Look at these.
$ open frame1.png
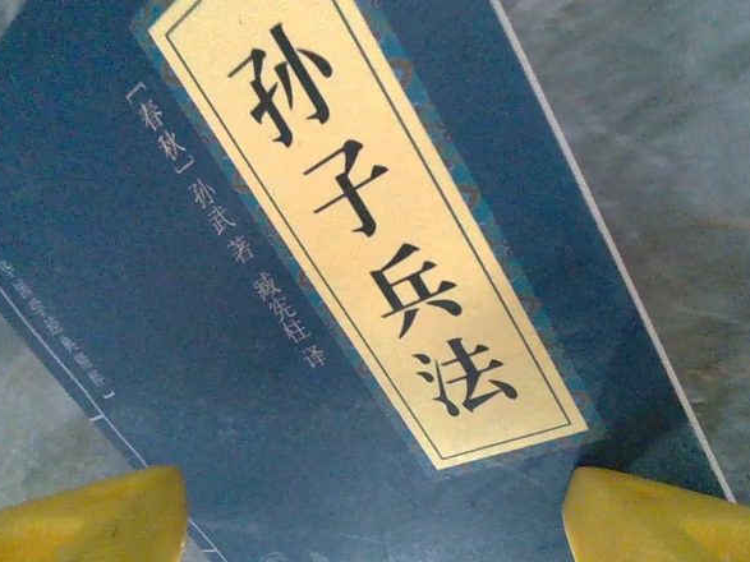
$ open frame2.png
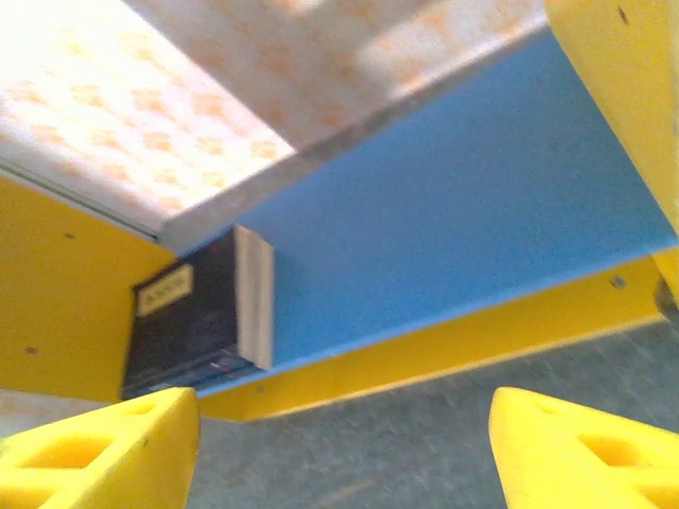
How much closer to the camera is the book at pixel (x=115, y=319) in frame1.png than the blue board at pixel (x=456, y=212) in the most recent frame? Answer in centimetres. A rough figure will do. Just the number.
20
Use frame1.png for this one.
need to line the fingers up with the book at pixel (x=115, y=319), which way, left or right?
left
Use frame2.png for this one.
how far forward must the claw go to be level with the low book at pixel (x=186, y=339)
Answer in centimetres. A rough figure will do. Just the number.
25
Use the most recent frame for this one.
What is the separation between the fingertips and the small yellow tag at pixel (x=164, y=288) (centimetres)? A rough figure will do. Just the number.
40
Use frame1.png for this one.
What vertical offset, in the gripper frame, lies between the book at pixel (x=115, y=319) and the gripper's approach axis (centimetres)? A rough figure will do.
up: 2
